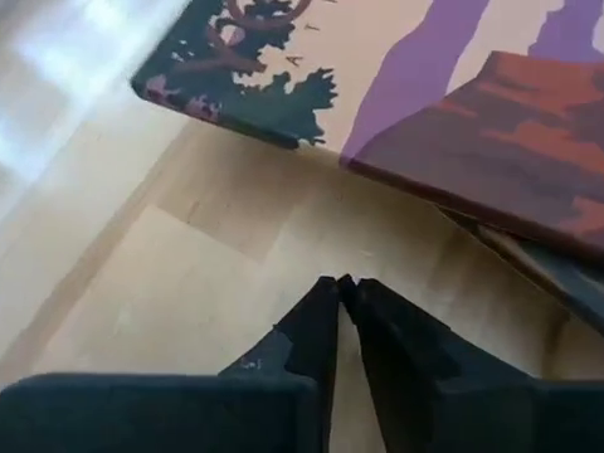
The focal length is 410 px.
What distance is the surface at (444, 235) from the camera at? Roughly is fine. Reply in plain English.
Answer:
Somewhere near 104 millimeters.
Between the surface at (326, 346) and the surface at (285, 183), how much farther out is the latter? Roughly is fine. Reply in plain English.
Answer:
Roughly 47 millimeters.
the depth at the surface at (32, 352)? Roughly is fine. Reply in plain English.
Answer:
Roughly 105 millimeters from the viewpoint.
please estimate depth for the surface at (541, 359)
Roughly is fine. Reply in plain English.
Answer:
I'd estimate 91 millimeters.
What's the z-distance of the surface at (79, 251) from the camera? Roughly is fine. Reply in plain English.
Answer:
Close to 110 millimeters.
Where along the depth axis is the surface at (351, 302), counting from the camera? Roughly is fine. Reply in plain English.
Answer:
The surface at (351, 302) sits about 100 millimeters away.
